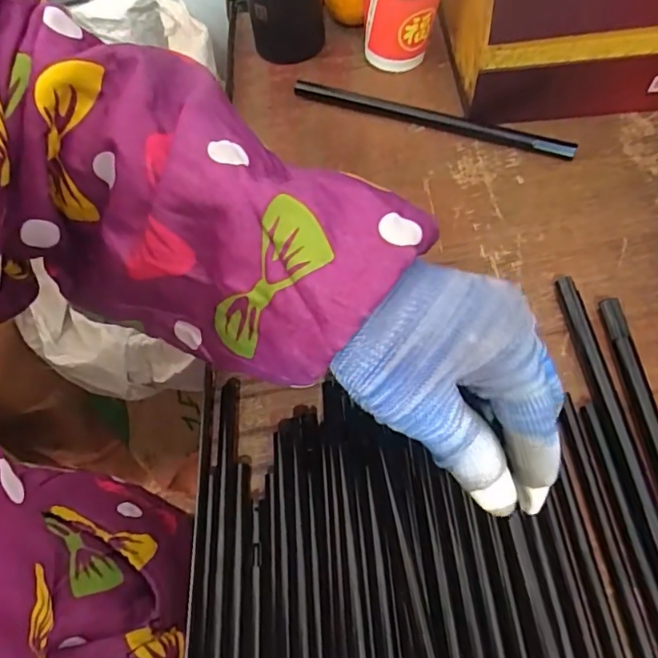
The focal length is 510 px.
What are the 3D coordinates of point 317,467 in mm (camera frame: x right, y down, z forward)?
(-6, 75, 277)

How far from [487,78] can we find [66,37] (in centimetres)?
28.9

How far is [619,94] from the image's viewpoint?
0.394 m

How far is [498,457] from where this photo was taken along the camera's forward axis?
0.625ft

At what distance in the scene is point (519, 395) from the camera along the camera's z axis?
0.600 feet

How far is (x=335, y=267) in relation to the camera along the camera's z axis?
0.184 m

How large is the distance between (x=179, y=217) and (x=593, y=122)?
1.180 feet

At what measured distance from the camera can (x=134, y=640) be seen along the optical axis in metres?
0.277

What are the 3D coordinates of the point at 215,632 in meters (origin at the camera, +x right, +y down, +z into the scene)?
(-0.053, 0.142, 0.238)

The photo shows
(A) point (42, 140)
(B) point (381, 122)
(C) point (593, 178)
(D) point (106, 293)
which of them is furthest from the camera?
(B) point (381, 122)

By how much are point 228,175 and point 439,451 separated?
0.426 ft

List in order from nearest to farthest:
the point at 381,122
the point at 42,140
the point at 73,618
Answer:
the point at 42,140 < the point at 73,618 < the point at 381,122

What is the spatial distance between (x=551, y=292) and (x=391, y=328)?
19.7cm

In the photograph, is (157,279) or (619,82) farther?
(619,82)

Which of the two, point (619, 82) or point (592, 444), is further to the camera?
point (619, 82)

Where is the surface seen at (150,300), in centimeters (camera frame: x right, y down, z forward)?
(-8.3, -1.3, 23.6)

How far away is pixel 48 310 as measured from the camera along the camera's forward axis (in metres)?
0.421

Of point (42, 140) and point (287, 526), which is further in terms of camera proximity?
point (287, 526)

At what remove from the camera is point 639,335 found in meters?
0.314

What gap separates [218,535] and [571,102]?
1.310 ft

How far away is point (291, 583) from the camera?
0.840 ft

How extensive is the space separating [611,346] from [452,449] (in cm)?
17.6

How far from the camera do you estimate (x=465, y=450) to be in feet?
0.621
